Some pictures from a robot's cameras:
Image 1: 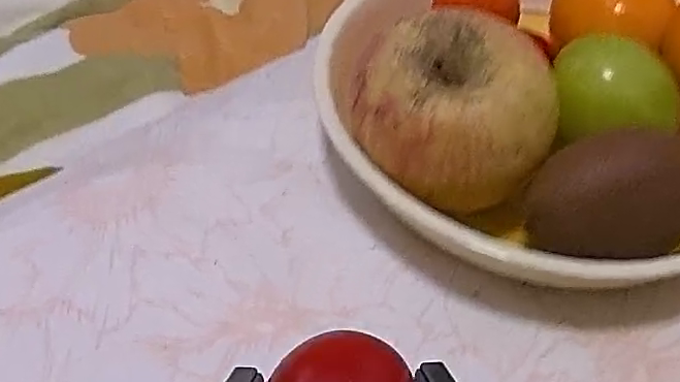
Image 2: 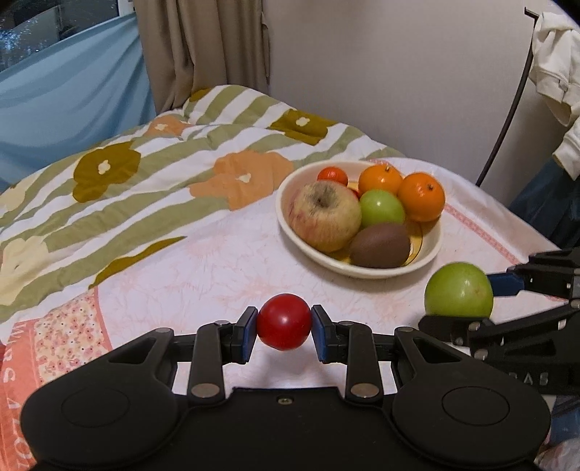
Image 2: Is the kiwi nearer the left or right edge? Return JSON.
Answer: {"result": "right"}
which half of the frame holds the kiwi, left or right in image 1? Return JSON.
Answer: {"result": "right"}
